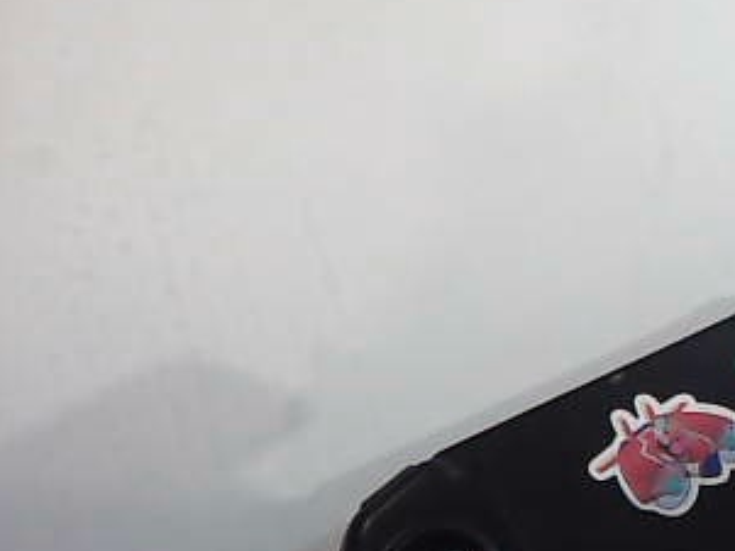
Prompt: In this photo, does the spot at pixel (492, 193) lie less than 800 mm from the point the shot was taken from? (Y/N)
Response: Y

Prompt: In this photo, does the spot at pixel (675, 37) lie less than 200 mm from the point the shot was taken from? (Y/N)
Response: N

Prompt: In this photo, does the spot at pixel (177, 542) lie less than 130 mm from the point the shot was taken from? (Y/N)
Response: N

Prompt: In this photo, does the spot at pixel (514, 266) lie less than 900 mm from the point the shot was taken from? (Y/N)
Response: Y

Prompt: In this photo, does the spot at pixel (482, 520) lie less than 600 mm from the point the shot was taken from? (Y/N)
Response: Y

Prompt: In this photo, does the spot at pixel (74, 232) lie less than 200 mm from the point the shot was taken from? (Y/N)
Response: N

